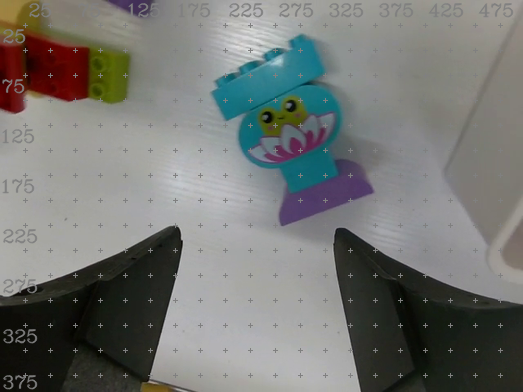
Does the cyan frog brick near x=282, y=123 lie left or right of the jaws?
Right.
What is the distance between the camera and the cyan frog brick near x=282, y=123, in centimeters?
18.6 cm.
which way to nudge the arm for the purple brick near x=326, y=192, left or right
Right.
